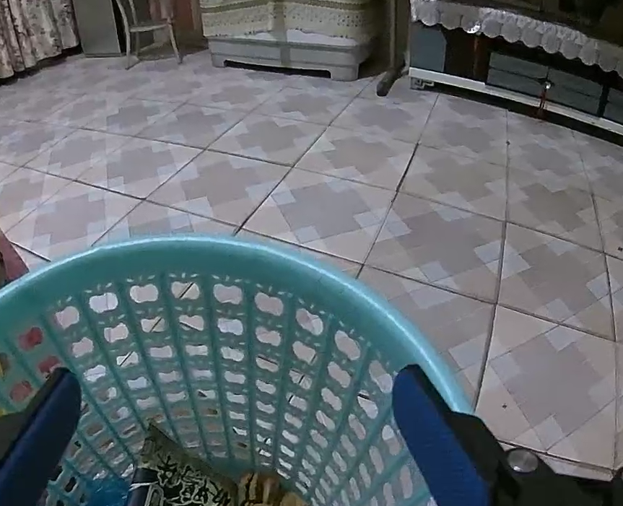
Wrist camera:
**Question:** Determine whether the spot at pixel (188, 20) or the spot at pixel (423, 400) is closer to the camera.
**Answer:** the spot at pixel (423, 400)

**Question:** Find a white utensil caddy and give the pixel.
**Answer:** The camera can't see the white utensil caddy from here.

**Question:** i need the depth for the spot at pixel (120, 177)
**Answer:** about 1.21 m

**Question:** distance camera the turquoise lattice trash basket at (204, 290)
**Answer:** about 0.23 m

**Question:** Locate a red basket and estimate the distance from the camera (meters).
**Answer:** I can't find the red basket in this picture.

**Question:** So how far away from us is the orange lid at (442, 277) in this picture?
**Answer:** I don't see any orange lid in this image.

